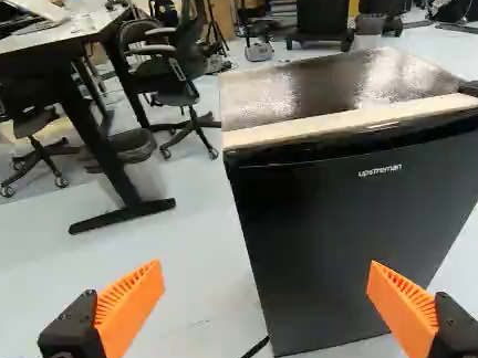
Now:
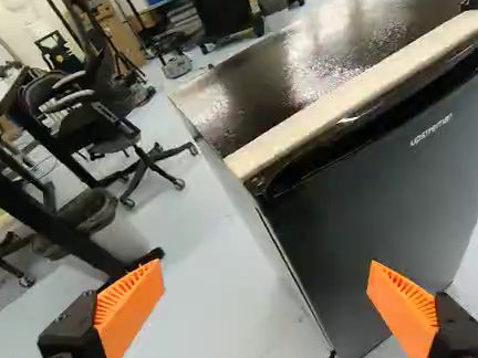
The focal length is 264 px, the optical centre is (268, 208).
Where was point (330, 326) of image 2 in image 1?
[265, 301]
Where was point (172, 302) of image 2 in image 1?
[164, 245]
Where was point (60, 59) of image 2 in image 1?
[162, 9]
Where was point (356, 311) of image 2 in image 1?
[292, 300]
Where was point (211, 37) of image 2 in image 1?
[301, 36]
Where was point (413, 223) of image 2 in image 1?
[357, 245]
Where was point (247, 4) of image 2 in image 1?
[345, 18]
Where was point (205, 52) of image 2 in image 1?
[289, 48]
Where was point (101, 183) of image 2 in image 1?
[151, 128]
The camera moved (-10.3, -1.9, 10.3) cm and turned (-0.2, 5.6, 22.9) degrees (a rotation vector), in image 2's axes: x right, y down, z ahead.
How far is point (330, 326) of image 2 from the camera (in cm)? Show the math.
Same point in image 1: (265, 301)
Lens distortion: small
With the camera's turn undone = (265, 301) rotated by (0.2, -5.6, -22.9) degrees = (276, 299)
Disparity in x = 276 − 330 = -54 px
Pixels from centre = 276 − 268 = 8 px
Depth = (focal length × move right − pixels from centre × move ahead) / disparity = (264 × (-10.3) − 8 × 10.3) / (-54) = (-2719.2 − 82.4) / (-54) = -2801.6 / (-54) = 51.9 cm
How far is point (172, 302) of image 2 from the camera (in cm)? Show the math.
Same point in image 1: (164, 245)
Lens distortion: small
With the camera's turn undone = (164, 245) rotated by (0.2, -5.6, -22.9) degrees = (158, 290)
Disparity in x = 158 − 172 = -14 px
Pixels from centre = 158 − 268 = -110 px
Depth = (focal length × move right − pixels from centre × move ahead) / disparity = (264 × (-10.3) − (-110) × 10.3) / (-14) = (-2719.2 − (-1133)) / (-14) = -1586.2 / (-14) = 113.3 cm
